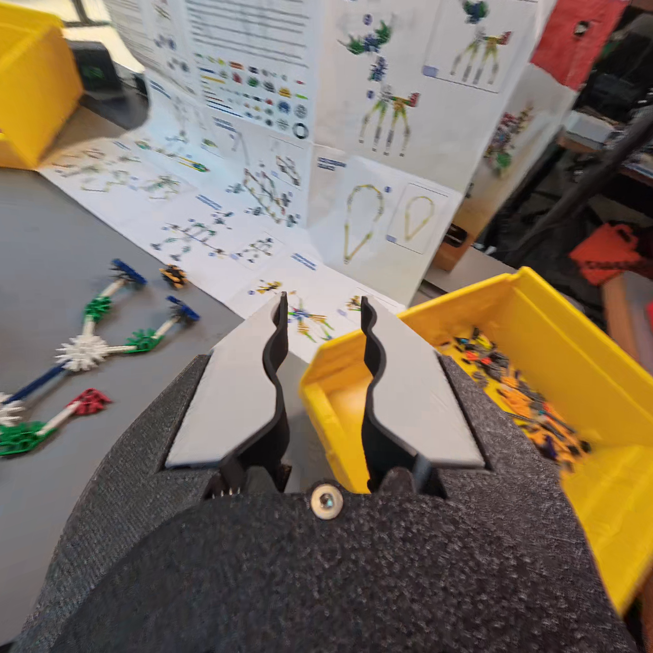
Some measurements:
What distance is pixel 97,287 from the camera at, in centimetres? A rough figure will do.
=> Estimated at 31cm.
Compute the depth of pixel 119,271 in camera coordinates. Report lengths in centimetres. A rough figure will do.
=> I'd say 33cm.
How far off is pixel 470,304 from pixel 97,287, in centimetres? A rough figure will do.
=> Looks like 43cm.
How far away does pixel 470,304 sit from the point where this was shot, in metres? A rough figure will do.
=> Approximately 0.31m.
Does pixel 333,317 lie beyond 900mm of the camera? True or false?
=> false
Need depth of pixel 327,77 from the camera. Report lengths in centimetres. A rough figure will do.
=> Looks like 29cm.
